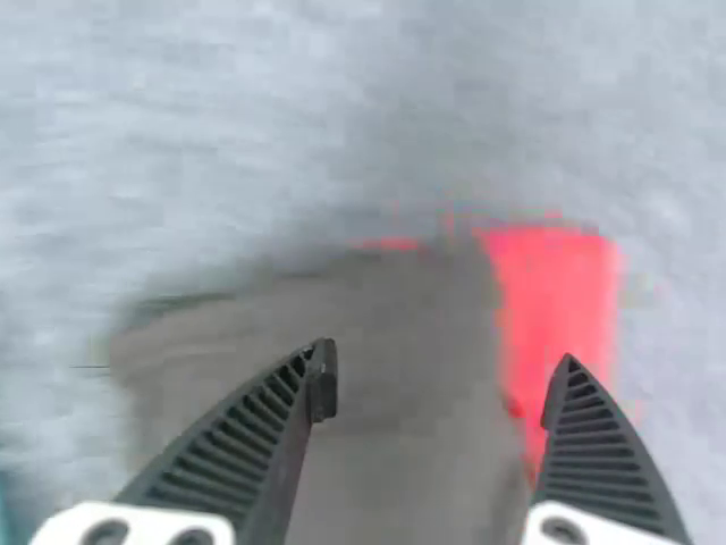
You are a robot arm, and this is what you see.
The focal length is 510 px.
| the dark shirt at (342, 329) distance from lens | 8.3 inches |
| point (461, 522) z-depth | 8.5 inches |
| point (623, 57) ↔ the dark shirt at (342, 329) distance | 6.7 inches |
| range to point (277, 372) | 4.6 inches |
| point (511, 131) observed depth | 8.6 inches |
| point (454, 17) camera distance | 8.4 inches |
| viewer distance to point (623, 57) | 8.8 inches |
